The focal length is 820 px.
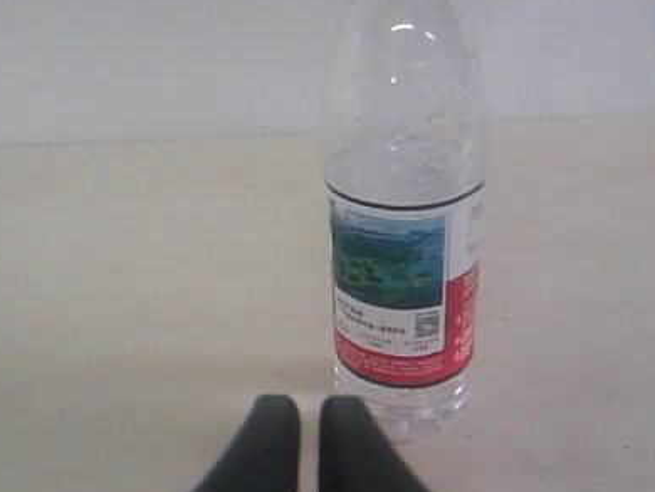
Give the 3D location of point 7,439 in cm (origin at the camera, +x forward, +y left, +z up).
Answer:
(41.3, 16.0, -9.7)

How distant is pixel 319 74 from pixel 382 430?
14.66 inches

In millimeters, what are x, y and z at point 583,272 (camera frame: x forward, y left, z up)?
(507, -156, -16)

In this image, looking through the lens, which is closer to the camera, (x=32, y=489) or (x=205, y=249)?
(x=32, y=489)

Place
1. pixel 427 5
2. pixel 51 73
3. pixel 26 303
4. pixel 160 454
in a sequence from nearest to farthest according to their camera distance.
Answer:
pixel 427 5, pixel 160 454, pixel 26 303, pixel 51 73

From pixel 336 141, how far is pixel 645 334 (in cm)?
22.6

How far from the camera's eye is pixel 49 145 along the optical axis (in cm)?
72.8

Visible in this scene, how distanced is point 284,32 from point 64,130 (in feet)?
0.688

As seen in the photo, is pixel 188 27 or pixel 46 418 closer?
pixel 46 418

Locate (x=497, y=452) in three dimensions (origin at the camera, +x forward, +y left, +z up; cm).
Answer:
(38.1, -7.9, -9.5)

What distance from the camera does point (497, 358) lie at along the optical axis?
0.441m

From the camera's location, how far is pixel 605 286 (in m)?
0.491

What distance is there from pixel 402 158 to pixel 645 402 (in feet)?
0.617

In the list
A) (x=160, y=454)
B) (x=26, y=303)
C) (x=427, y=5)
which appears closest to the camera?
(x=427, y=5)

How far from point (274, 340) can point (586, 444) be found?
176 millimetres

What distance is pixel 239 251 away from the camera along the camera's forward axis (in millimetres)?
554

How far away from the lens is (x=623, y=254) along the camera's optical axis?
52.0 centimetres

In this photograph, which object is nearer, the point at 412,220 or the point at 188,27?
the point at 412,220

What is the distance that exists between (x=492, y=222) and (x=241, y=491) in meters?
0.500

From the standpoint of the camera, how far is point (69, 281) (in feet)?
1.757

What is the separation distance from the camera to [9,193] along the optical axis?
2.146 ft

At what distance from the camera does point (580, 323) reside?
46.2 cm

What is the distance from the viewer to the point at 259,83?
0.688 meters
